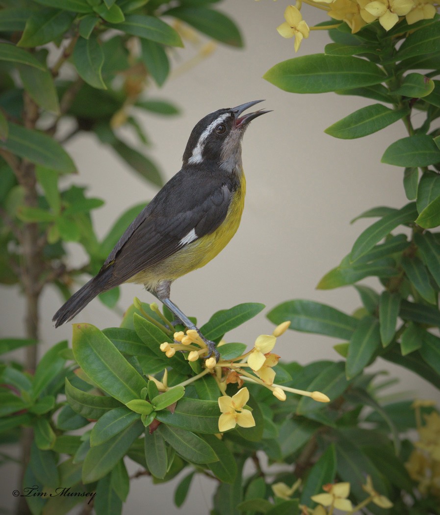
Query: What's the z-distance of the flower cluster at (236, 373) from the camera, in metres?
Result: about 0.28 m
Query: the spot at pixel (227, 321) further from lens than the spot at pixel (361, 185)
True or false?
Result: false
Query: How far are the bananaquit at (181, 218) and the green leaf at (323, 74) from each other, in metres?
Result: about 0.07 m
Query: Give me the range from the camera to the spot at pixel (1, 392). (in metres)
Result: about 0.33 m
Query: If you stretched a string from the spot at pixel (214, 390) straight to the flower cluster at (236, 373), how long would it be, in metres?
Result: about 0.01 m
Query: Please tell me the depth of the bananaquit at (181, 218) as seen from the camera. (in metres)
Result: about 0.30 m
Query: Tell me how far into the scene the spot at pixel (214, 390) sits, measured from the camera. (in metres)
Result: about 0.29 m
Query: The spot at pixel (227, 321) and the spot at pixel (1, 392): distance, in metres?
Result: about 0.10 m
